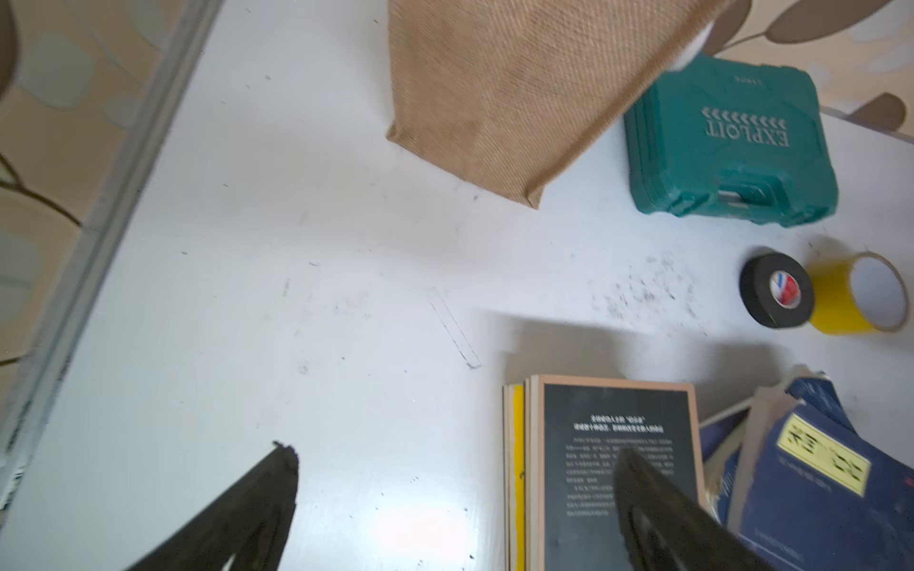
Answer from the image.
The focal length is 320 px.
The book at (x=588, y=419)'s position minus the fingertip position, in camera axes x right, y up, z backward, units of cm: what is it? (11.1, -5.5, -17.0)
